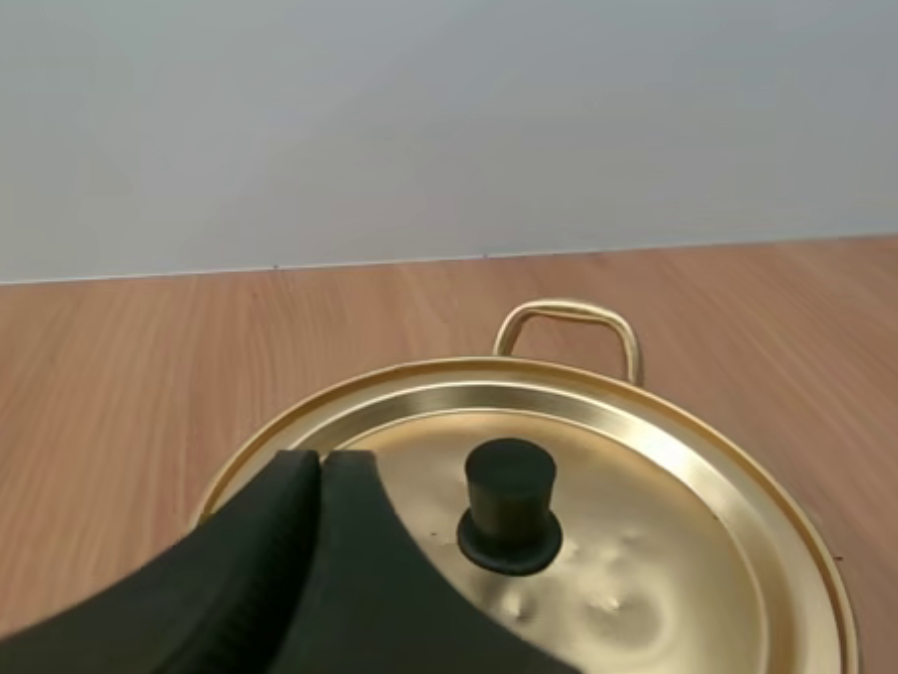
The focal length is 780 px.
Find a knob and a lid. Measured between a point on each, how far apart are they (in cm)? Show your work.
Knob: pixel (512, 506), depth ≈ 18.4 cm
Lid: pixel (651, 587), depth ≈ 19.2 cm
Difference in the image plane ≈ 4.2 cm
Depth difference = 19.2 − 18.4 = 0.8 cm
Straight-line distance = √(difference in the image plane² + depth difference²) = √(4.2² + 0.8²) = 4.3 cm
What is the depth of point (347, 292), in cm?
47.4
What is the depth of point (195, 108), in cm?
44.5
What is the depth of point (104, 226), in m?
0.473
